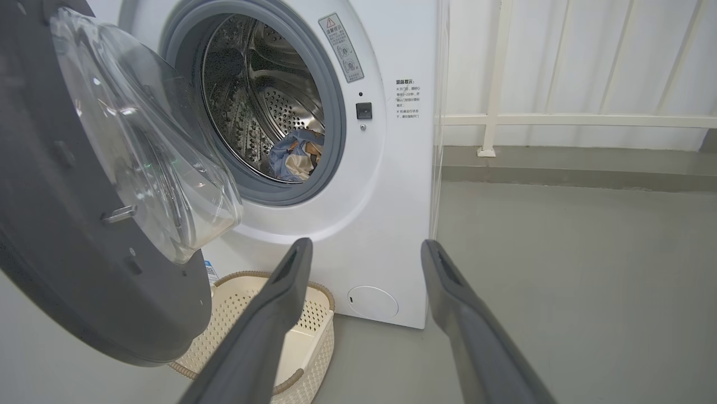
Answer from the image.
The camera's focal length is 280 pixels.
I'm wondering how far the surface at (595, 46) is from the surface at (235, 270). Say it as you would aloud.
Answer:
One thousand two hundred sixty-nine millimetres.
For this image, determine the depth of the surface at (622, 79). Say it as you would aloud.
Answer:
Eight hundred eighty-two millimetres.
how far is the surface at (572, 363) from the surface at (548, 118) in real life
Say it as you would aloud.
Answer:
Eight hundred eighteen millimetres.
